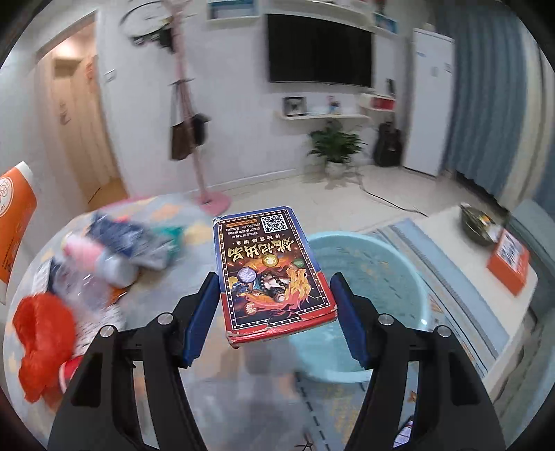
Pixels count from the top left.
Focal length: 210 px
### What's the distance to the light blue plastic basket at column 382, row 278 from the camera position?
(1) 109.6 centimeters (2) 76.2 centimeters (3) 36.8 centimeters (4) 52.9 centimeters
3

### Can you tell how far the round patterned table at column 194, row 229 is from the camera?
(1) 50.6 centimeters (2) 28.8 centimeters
2

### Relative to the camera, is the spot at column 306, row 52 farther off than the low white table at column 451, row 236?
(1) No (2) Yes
2

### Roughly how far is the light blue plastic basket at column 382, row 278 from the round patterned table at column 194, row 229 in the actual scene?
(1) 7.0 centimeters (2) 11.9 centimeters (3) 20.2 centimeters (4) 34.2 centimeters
4

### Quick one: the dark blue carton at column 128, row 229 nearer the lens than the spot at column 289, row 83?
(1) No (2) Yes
2

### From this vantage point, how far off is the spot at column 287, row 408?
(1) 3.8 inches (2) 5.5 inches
2

